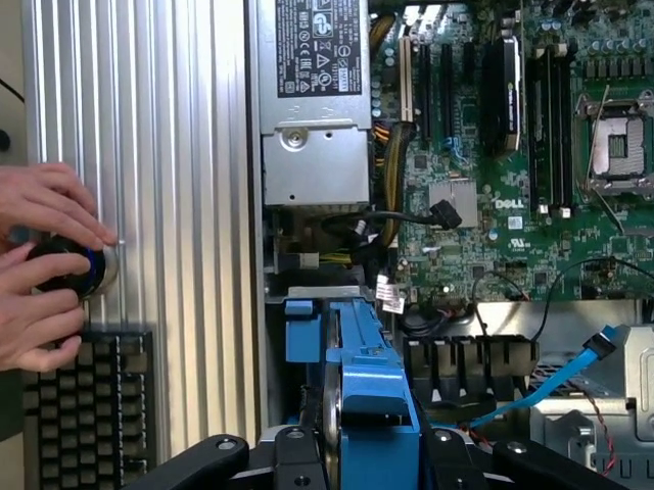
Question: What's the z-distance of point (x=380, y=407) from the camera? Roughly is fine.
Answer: 114 mm

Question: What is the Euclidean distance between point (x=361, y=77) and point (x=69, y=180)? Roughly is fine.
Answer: 304 mm

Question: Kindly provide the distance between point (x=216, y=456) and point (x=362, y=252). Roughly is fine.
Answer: 234 mm

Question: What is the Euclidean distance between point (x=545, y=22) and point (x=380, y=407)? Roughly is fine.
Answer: 412 mm

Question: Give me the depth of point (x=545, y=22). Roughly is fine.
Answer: 373 mm

